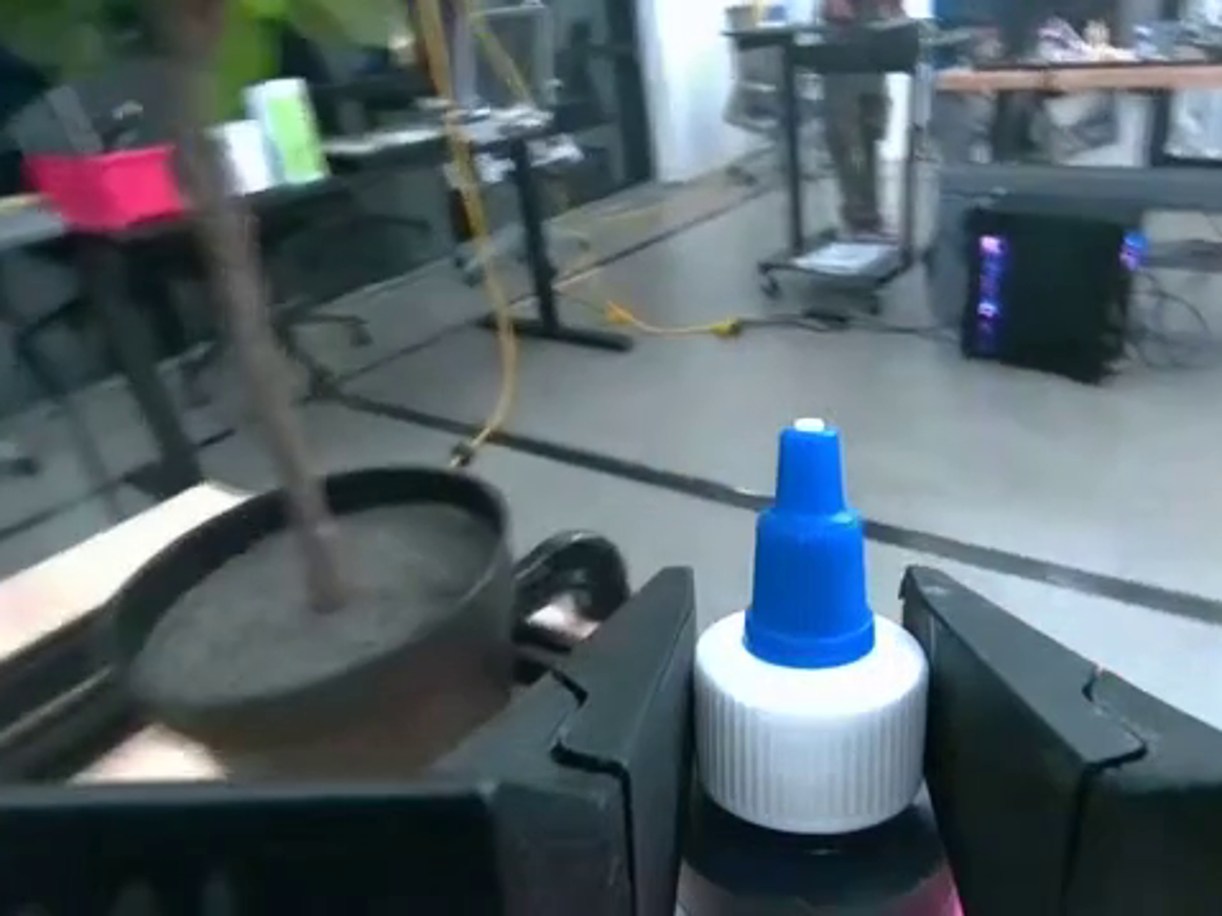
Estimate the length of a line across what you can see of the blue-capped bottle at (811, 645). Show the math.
Physical span: about 4.4 cm
Endpoints: (811, 419), (811, 833)
Span in pixels = 833 - 419 = 414 px
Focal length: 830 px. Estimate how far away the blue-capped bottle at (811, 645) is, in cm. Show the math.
Depth = focal length * physical span / span in pixels = 830 * 4.4 / 414 = 8.8 cm
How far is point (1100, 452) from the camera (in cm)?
204.1
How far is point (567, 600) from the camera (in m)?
0.361
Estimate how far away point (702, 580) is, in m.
1.718
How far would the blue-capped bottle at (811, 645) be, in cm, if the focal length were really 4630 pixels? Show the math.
Depth = focal length * physical span / span in pixels = 4630 * 4.4 / 414 = 49.2 cm
